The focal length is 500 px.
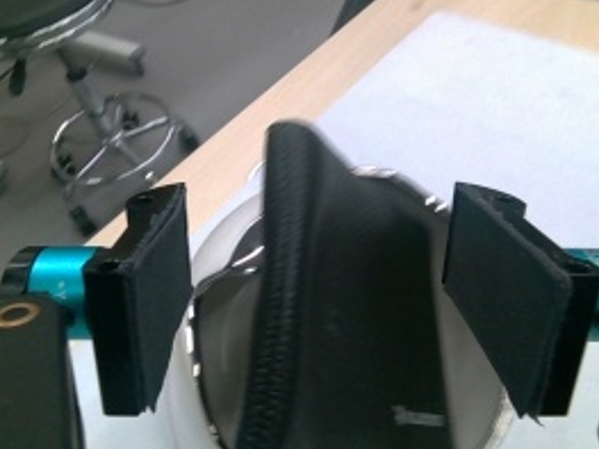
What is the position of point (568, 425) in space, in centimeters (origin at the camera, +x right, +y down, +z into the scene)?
(12.6, 9.4, 23.9)

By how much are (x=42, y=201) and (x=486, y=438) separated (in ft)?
4.208

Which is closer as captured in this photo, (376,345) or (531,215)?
(376,345)

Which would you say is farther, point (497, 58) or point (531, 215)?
point (497, 58)

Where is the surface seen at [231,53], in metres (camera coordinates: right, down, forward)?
(-0.216, -0.537, 1.535)

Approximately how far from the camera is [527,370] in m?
0.083

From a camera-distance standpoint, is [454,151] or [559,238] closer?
[559,238]

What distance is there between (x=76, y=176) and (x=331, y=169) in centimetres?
116.7

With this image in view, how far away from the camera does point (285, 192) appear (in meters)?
0.147

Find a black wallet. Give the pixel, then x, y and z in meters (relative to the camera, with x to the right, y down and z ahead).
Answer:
(351,331), at (0.017, 0.034, 0.160)

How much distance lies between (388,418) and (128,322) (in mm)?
117

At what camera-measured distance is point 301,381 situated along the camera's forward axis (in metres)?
0.129

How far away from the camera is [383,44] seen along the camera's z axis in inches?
18.13

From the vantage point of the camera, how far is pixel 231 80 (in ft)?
4.756

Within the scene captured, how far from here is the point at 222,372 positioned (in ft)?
0.527

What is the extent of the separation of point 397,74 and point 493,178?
0.435 feet

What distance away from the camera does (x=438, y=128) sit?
370 millimetres

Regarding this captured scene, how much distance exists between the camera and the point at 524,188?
328 millimetres
